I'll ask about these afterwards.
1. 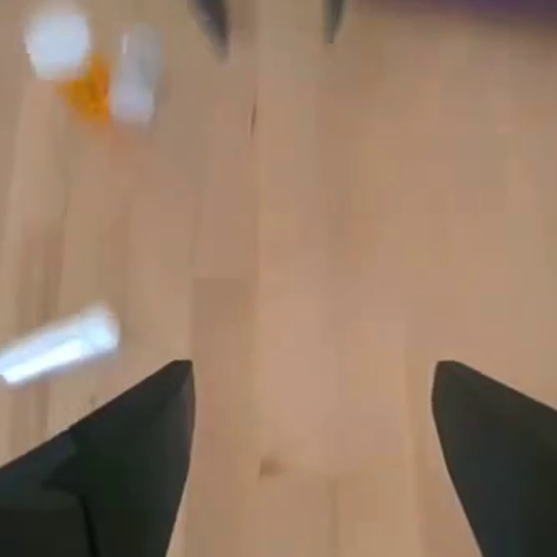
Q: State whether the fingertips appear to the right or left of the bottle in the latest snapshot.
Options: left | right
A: right
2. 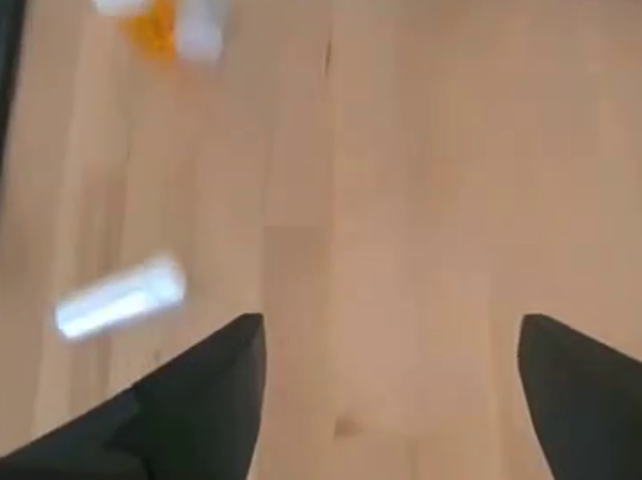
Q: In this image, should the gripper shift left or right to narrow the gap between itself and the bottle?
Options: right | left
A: left
